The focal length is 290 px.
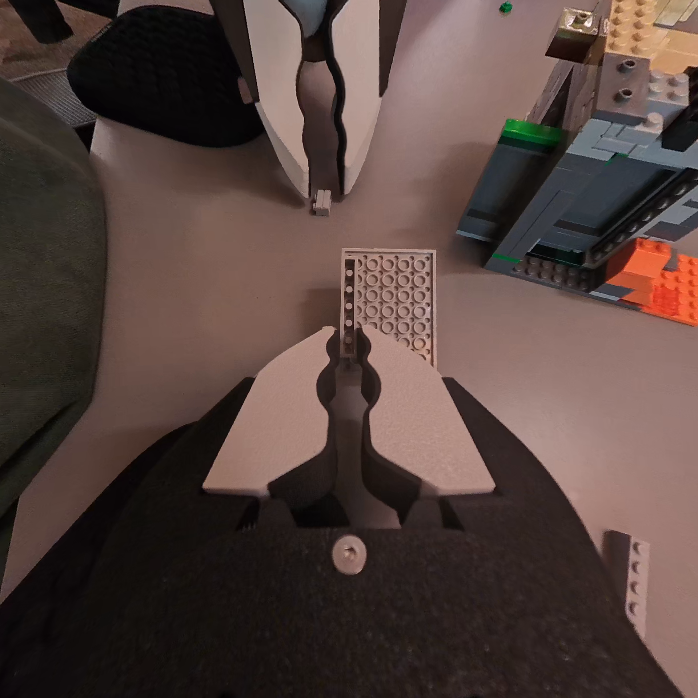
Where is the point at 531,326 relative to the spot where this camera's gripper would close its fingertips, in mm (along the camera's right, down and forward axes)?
(111, -5, 35)

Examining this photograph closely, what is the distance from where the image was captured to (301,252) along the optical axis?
0.200m

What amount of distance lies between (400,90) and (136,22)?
0.235m

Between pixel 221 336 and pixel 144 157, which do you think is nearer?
pixel 221 336

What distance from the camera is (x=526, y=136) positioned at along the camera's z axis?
0.130 meters

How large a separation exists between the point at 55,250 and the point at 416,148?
24.9cm

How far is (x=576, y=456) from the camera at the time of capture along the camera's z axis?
0.510ft

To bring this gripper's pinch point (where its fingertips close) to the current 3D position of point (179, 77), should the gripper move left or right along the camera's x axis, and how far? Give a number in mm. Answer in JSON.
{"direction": "left", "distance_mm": 133}

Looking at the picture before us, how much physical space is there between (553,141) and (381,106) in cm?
17.1

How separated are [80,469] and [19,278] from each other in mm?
105

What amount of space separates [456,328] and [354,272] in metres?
0.075

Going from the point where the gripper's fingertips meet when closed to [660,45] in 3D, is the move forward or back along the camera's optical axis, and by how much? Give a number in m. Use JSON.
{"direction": "back", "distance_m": 0.018}

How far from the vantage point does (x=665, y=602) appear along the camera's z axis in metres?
0.135

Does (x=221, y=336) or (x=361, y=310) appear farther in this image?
(x=221, y=336)

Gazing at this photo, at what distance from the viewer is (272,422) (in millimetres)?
79

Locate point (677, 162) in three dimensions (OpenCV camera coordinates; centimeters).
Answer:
(13.5, -7.7, 12.1)

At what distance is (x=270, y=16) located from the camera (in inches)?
5.61

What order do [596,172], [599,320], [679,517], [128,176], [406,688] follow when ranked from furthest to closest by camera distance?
[128,176] → [599,320] → [679,517] → [596,172] → [406,688]

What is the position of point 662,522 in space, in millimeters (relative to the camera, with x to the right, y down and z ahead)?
(155, 86, 145)

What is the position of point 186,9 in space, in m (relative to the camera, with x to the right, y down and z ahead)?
(-0.143, -0.298, 0.257)

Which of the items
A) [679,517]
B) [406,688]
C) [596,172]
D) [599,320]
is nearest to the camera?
[406,688]

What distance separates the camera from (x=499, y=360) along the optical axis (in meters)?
0.173

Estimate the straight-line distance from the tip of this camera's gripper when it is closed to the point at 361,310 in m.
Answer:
0.013

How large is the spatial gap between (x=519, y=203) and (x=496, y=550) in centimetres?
17.5

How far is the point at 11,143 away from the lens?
6.43 inches

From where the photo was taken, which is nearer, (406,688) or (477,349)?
(406,688)

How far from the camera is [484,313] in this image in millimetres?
183
